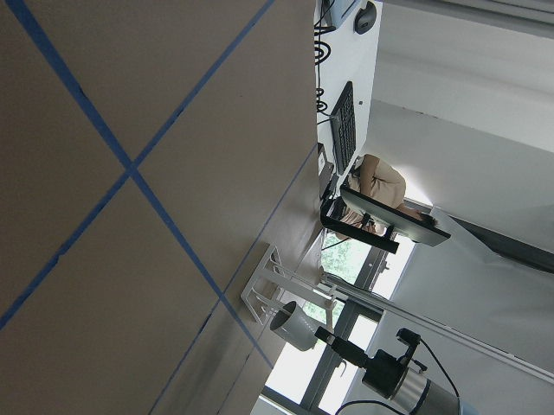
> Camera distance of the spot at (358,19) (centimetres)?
approx. 113.4 centimetres
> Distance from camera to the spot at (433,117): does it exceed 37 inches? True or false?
true
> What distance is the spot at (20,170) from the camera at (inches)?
approx. 11.5 inches
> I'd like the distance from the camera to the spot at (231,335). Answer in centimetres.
approx. 86.4 centimetres
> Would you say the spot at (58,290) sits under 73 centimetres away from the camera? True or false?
true
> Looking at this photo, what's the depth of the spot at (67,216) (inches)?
approx. 13.6 inches
